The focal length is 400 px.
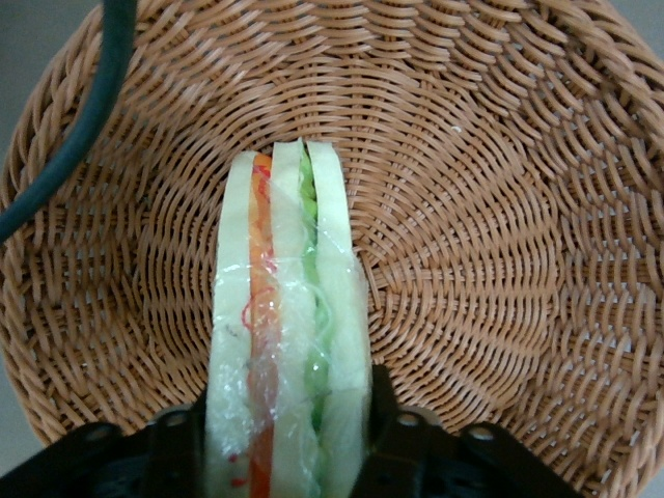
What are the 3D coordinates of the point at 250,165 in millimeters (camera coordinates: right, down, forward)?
(-35, -37, 167)

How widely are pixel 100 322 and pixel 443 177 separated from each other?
0.594ft

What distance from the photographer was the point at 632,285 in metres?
0.17

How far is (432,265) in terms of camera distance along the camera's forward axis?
0.651 feet

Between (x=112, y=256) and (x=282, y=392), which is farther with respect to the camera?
(x=112, y=256)

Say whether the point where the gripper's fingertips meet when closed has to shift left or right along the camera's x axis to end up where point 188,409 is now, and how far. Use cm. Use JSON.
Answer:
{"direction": "left", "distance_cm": 3.2}

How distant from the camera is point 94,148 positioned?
6.81 inches

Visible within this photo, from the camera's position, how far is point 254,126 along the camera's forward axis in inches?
7.56

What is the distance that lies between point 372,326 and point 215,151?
0.382ft

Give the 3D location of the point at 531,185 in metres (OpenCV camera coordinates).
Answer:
(0.094, -0.033, 0.191)

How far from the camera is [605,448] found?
0.17 m

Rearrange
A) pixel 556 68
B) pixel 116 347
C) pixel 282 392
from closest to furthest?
pixel 282 392 < pixel 556 68 < pixel 116 347

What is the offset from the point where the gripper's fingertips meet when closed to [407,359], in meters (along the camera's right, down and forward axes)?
(0.049, 0.001, 0.042)

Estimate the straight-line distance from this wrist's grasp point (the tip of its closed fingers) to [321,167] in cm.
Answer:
8.9

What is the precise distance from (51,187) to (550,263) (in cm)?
20.6

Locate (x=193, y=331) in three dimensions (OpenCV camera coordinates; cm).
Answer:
(-7.4, 4.0, 21.0)

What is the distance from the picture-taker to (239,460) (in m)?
0.12

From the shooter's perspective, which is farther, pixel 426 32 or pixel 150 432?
pixel 426 32

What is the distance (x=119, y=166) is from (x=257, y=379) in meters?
0.13

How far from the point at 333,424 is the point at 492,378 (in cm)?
11.6

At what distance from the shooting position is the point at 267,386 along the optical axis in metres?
0.12

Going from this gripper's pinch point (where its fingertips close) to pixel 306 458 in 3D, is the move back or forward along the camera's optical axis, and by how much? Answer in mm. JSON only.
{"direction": "back", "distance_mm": 44}

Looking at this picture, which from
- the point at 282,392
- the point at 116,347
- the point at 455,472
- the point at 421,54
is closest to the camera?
the point at 455,472

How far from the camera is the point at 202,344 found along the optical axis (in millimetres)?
211

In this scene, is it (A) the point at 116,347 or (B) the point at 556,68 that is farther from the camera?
(A) the point at 116,347

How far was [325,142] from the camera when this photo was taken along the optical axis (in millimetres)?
188

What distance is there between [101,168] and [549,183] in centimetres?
20.7
